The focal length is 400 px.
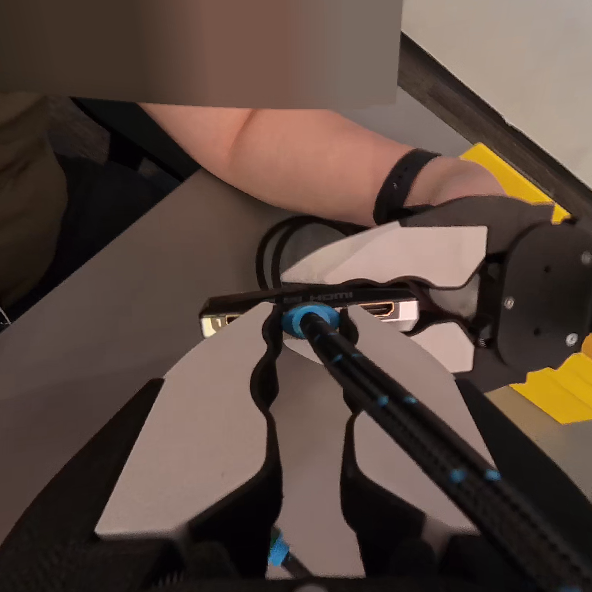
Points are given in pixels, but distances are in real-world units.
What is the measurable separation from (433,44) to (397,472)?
3.036 meters

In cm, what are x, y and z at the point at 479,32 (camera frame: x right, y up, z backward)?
(107.5, 150.2, -241.5)

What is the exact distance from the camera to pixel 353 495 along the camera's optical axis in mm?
69

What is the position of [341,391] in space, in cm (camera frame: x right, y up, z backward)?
(4.3, -9.1, -36.0)

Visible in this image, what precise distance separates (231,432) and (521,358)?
0.540ft

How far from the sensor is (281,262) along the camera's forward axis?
0.415 m

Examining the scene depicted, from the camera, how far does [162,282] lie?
0.353 metres

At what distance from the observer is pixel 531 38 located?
7.636ft

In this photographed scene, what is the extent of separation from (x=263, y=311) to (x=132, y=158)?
2.003 ft

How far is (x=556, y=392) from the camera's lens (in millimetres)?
408

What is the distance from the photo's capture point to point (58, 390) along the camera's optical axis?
28.1 centimetres

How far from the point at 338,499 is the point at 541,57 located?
2891 millimetres

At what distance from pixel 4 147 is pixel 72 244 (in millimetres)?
164

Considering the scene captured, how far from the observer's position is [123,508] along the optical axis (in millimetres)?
65

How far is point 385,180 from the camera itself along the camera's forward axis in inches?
11.83

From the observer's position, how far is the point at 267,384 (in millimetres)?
100

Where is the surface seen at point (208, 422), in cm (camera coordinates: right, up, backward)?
(-1.8, -2.7, -8.2)

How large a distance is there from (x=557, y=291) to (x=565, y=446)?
1.163ft
